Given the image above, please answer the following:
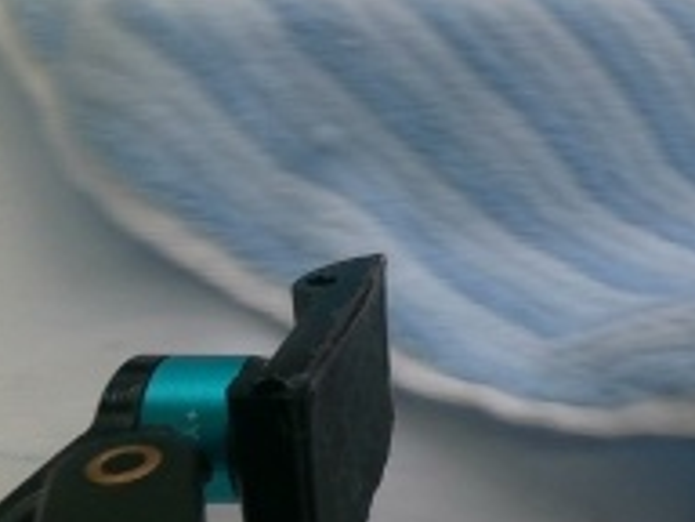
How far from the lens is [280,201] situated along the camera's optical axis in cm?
14.6

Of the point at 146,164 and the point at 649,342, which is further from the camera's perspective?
the point at 146,164

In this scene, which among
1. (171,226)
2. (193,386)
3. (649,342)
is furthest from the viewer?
(171,226)

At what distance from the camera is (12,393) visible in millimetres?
136

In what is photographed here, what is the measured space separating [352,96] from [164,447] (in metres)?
0.104

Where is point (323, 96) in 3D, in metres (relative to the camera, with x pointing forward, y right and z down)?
(0.159, -0.004, -0.032)

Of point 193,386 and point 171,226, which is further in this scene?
point 171,226

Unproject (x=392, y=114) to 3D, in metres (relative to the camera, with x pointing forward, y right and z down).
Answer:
(0.160, 0.010, -0.029)

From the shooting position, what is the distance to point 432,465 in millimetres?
129

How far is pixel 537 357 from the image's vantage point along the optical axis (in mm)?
124

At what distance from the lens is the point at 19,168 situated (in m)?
0.166

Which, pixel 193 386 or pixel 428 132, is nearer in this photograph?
pixel 193 386

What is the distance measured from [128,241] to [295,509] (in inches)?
3.62

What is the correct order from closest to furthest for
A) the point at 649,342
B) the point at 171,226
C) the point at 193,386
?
the point at 193,386 → the point at 649,342 → the point at 171,226

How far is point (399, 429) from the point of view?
0.435 ft

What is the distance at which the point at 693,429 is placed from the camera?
0.397ft

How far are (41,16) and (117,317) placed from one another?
7.4 cm

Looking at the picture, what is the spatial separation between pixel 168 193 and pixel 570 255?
73mm

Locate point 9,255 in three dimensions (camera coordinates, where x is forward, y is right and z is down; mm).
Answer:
(153, -58, -1)

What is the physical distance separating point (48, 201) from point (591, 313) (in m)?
0.103

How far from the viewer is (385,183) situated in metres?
0.153

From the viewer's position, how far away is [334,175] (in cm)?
15.3

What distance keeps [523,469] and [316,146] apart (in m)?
0.071
